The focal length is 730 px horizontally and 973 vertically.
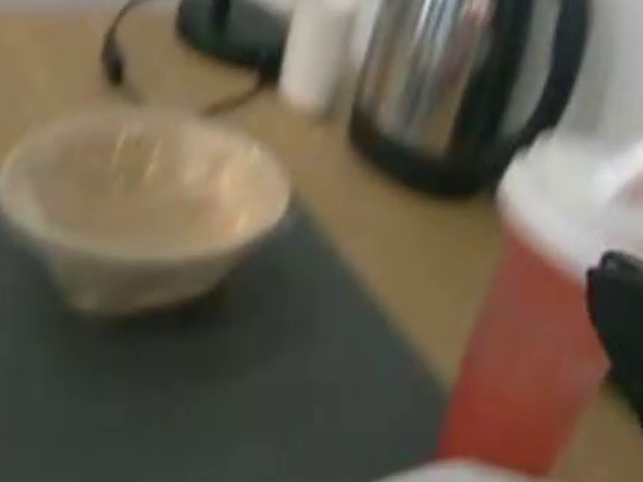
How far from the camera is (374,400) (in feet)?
1.761

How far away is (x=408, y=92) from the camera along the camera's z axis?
0.759m

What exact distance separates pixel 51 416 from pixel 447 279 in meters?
0.382

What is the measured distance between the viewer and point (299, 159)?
2.509ft

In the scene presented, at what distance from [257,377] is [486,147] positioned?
36.1 centimetres

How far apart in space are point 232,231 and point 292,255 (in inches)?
3.68

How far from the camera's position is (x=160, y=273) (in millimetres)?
489

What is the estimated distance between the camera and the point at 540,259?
0.368 metres

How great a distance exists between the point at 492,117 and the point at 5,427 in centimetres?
53.2

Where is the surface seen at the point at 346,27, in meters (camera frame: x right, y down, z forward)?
(0.024, -0.172, 0.804)

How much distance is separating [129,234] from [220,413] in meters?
0.135

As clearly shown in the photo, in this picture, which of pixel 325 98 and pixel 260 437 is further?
pixel 325 98

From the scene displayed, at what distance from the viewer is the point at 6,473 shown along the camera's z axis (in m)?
0.394

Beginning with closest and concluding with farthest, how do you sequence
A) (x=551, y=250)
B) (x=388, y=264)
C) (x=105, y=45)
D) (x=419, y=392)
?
(x=551, y=250) → (x=419, y=392) → (x=388, y=264) → (x=105, y=45)

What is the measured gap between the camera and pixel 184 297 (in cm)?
53.4

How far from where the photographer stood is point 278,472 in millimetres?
462

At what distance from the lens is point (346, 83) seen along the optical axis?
0.923 metres

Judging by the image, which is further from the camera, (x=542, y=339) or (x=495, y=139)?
(x=495, y=139)

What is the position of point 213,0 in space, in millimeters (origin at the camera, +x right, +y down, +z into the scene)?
(-137, -225, 908)

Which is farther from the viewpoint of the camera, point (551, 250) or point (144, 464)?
point (144, 464)

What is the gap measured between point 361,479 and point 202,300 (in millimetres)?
162

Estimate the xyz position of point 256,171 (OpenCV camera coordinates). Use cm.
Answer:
(-5.3, -4.1, 57.7)

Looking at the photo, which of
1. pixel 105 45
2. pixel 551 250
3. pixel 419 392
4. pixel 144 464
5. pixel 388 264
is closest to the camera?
pixel 551 250
